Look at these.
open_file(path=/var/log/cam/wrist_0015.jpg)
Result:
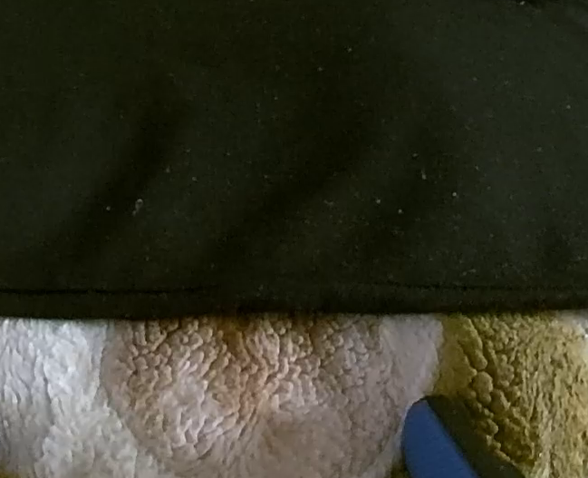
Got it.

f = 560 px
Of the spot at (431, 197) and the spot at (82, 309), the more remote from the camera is the spot at (431, 197).
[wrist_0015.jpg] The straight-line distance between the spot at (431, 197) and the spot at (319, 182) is 3.1 cm.
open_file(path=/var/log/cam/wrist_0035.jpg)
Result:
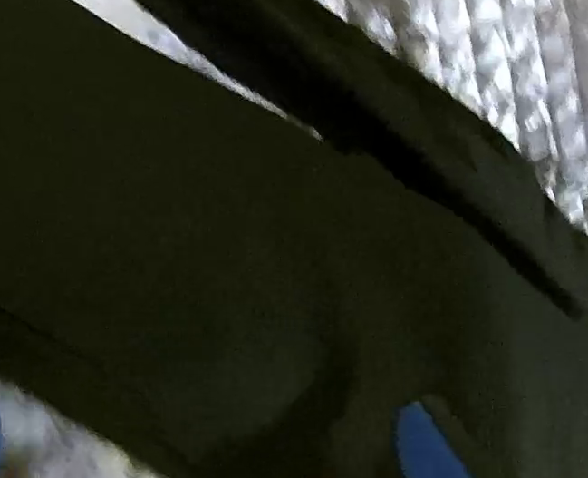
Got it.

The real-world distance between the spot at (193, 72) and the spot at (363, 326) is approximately 13.0 cm.
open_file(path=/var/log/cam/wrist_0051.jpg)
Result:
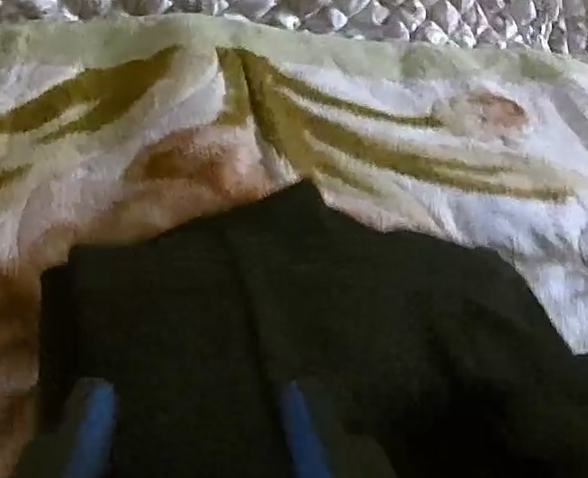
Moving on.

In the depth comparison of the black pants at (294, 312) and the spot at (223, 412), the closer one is the spot at (223, 412).
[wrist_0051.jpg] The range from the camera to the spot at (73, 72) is 32.3 cm.
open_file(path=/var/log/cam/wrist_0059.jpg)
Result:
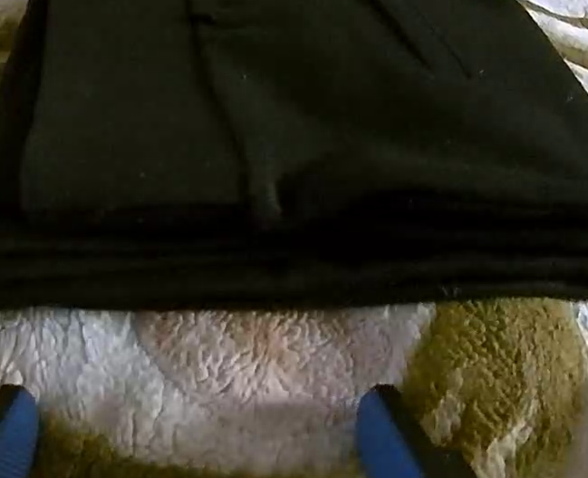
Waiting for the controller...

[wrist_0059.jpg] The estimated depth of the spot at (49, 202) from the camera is 10.9 cm.
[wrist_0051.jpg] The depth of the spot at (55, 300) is 17.3 cm.
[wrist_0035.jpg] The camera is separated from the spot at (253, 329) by 17.2 cm.
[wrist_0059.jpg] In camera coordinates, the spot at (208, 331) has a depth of 12.9 cm.
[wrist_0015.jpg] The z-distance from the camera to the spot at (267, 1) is 20.4 cm.
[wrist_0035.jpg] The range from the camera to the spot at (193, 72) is 23.6 cm.
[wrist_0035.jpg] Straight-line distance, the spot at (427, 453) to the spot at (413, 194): 19.7 cm.
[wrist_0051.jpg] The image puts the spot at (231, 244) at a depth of 19.6 cm.
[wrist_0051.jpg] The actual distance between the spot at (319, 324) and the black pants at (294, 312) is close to 0.9 cm.
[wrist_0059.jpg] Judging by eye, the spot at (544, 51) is 18.3 cm from the camera.
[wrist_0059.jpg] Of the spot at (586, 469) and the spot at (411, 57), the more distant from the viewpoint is the spot at (411, 57).
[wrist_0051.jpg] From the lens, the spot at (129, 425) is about 13.4 cm away.
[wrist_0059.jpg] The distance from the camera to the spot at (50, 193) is 10.9 cm.
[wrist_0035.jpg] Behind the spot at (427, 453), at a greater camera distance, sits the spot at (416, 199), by 18.0 cm.
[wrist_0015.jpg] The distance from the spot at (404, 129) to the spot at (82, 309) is 10.4 cm.
